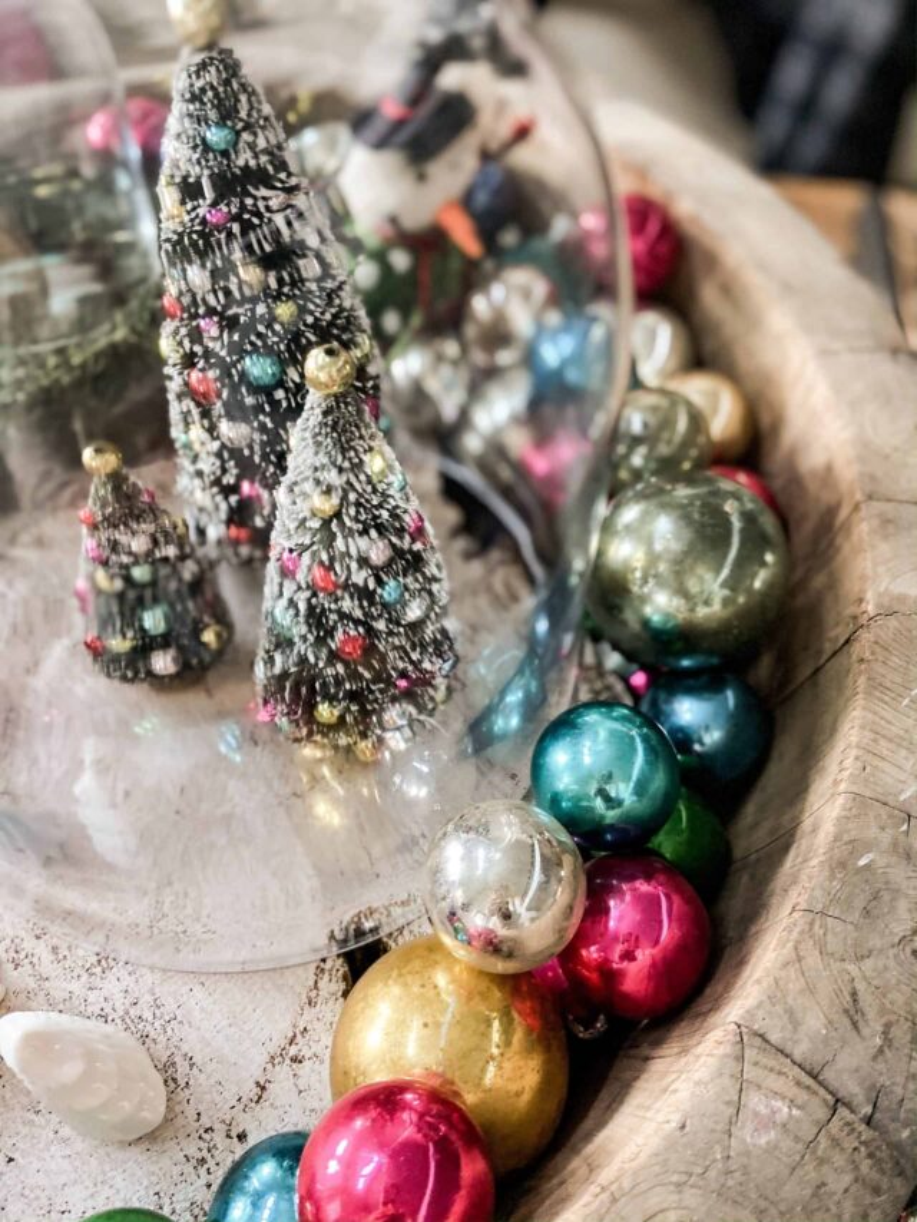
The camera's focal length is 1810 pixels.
Query: Does the blue glass ball ornament at 605,775 stretch wider than 3 inches? True or false?
Result: false
Query: Not the length, the width: how wide is the red glass ball at 638,937? Reply in plain English.
Result: Around 1.6 inches, I'd say.
Query: What does the silver mercury glass ball at 505,886 measure across? Reply in plain English.
Result: Best guess: 1.5 inches.
Query: The vintage glass ball ornament at 457,1043 — how long is it? Reply in plain English.
Result: Probably 2.2 inches.
